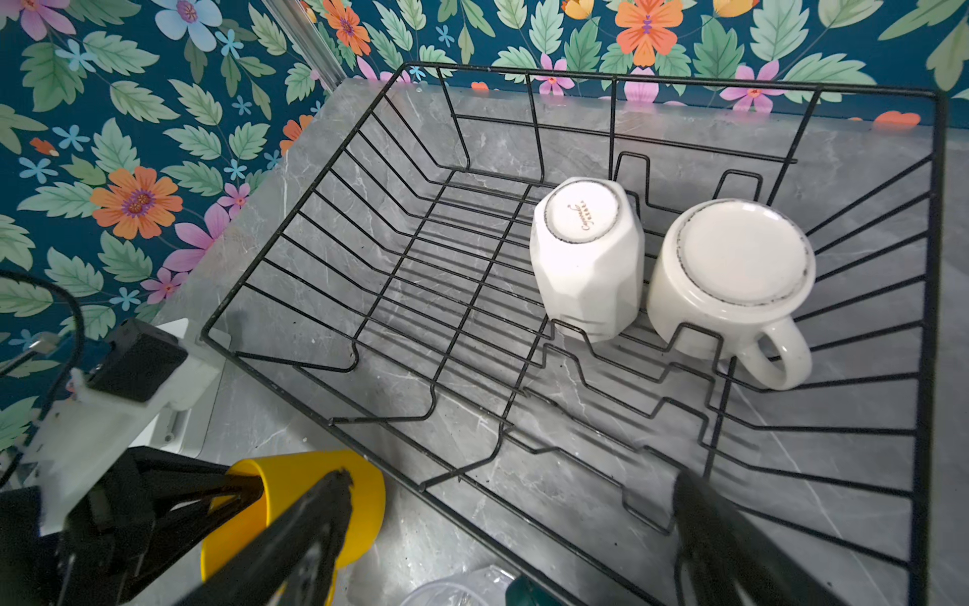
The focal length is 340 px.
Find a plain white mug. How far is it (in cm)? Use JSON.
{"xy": [732, 283], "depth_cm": 19.8}
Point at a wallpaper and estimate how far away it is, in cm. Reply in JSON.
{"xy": [159, 99], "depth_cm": 50.4}
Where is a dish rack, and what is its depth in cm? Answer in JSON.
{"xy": [391, 263], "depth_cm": 42.1}
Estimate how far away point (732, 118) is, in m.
0.40
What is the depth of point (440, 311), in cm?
37.1
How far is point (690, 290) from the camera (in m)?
0.20
